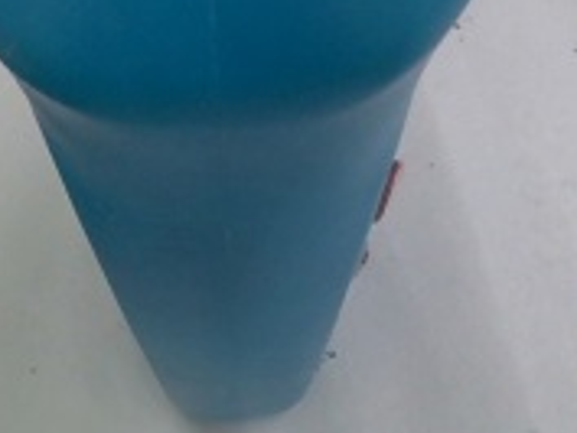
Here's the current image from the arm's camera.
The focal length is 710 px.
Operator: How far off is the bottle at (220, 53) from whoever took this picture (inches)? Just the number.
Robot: 2
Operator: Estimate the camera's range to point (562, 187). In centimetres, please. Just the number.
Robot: 23
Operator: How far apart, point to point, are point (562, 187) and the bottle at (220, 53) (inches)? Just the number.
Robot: 8
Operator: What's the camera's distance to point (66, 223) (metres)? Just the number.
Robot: 0.21
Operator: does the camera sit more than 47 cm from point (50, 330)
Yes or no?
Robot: no
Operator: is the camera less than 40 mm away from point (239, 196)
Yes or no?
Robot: no
